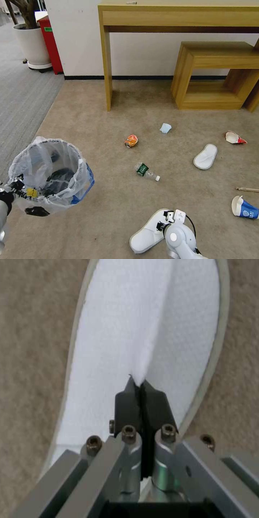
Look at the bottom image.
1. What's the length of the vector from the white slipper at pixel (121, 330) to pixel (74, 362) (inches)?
~2.1 in
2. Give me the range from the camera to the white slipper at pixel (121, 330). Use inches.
~6.1 in
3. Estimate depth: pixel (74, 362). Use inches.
~6.7 in
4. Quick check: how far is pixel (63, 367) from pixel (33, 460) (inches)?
~3.3 in
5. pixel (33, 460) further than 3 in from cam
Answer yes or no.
yes
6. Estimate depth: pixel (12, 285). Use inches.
~6.4 in
